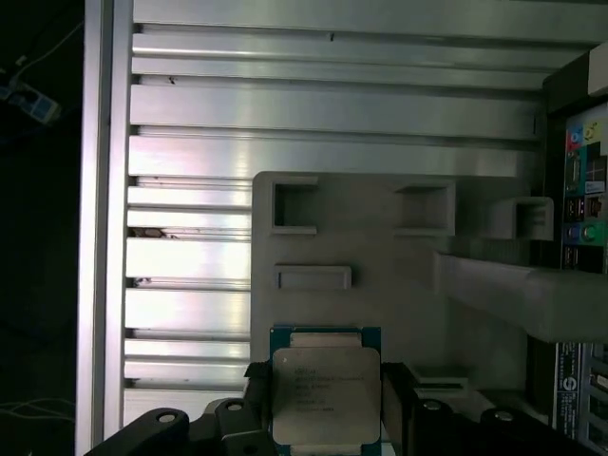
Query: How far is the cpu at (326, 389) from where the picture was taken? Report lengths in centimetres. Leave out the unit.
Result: 14.3
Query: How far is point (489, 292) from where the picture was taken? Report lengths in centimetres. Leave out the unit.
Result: 21.2
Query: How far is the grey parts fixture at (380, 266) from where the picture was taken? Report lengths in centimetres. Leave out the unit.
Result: 28.9
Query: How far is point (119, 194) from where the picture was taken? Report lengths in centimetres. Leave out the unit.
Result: 29.1
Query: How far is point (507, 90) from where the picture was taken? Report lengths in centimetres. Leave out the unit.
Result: 29.7
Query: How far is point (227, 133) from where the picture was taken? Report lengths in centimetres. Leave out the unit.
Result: 29.4
